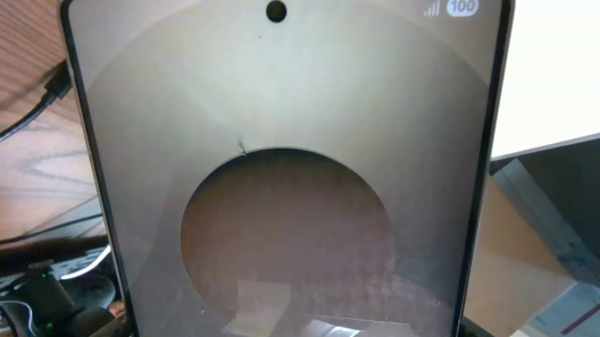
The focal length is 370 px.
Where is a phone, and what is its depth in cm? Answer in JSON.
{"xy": [290, 115], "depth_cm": 7.0}
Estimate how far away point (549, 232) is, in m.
0.989
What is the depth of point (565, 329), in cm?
99.6
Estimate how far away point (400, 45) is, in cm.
6.5
